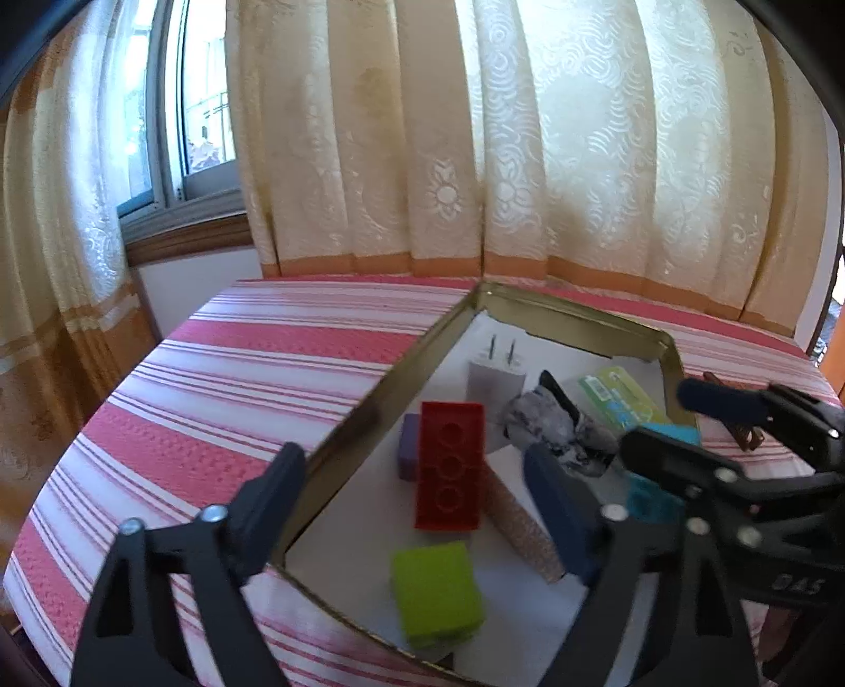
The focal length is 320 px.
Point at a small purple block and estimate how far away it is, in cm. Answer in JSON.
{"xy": [408, 447], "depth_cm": 17.6}
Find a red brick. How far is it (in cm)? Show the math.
Position in the image: (449, 465)
Opposite edges: (417, 466), (483, 468)
Apparent span = √((483 - 417)² + (468 - 466)²) = 66 px
Actual span ≈ 3.2 cm
Depth = focal length × actual span / apparent span = 320 × 3.2 / 66 = 15.5 cm
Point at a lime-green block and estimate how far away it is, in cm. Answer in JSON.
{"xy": [436, 592], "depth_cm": 10.1}
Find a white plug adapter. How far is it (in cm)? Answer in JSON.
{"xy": [497, 378], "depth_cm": 19.4}
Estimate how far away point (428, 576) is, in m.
0.107
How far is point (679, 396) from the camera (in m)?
0.133
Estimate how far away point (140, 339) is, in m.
0.570
